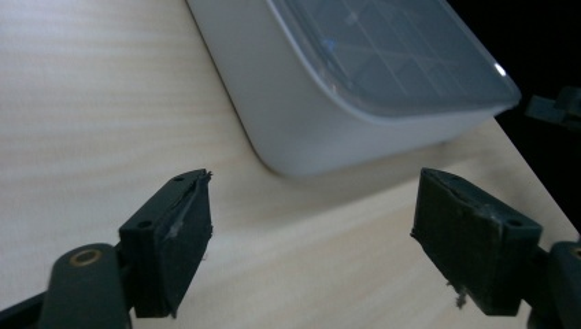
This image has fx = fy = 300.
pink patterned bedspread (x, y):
Not found.
the spot at pixel column 33, row 262 z distance from camera (millimetres):
116
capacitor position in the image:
Can't see any capacitor.
the box at column 302, row 137 camera depth (millimetres):
169
